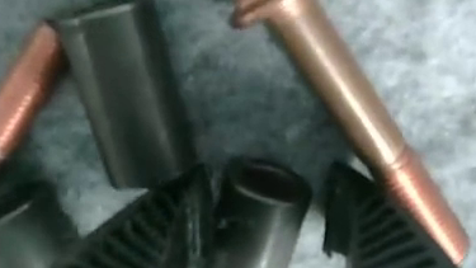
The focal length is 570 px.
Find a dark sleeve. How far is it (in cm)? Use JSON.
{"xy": [251, 262], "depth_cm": 12.3}
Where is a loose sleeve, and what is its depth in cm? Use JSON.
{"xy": [123, 93], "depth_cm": 11.8}
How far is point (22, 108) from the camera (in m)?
0.128
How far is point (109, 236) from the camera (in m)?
0.097
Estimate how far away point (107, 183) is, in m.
0.142
